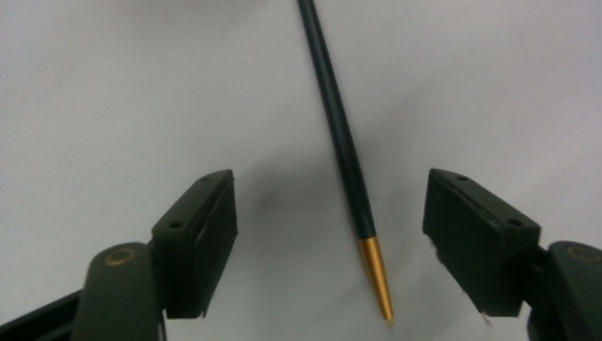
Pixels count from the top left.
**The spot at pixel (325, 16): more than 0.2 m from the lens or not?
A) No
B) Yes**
A

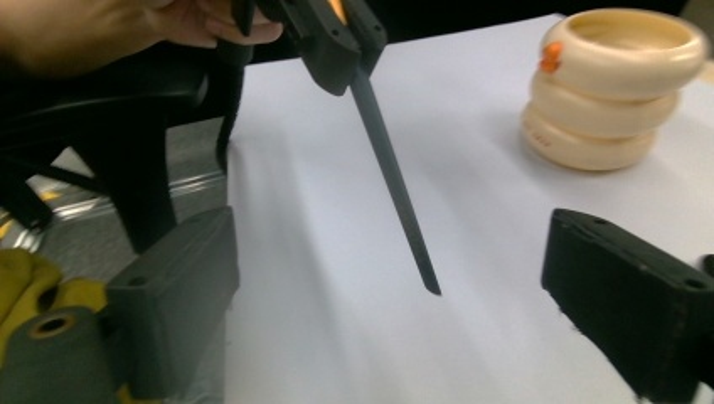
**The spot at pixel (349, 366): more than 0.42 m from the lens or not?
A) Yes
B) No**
B

